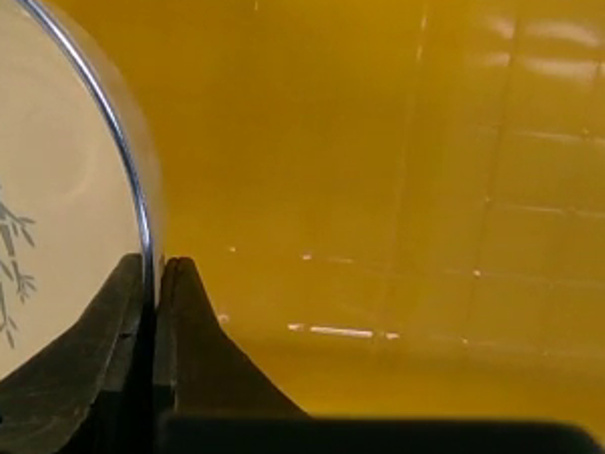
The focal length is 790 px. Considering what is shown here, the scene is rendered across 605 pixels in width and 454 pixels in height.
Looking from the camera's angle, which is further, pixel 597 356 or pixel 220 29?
pixel 597 356

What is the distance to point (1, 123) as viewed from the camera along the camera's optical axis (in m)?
0.154

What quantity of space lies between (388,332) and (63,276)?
146 mm

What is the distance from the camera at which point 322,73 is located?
0.839 feet

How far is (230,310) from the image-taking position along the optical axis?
0.906 feet

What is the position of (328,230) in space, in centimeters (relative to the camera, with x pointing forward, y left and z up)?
(27.0, -0.8, -0.1)

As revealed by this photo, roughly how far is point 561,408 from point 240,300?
118 mm

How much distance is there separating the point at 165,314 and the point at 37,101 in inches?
2.56

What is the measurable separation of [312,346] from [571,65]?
0.412ft

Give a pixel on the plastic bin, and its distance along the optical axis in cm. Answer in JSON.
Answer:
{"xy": [493, 99], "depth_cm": 26.2}

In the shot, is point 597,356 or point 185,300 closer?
point 185,300

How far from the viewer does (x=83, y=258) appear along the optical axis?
15.9cm

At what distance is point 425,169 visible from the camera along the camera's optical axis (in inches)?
10.49

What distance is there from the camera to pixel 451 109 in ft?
0.858

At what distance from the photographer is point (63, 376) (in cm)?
8.6

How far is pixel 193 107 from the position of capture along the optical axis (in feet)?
0.840

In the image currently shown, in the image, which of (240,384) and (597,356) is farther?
(597,356)

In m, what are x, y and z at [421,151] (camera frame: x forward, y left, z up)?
(0.265, -0.038, 0.025)
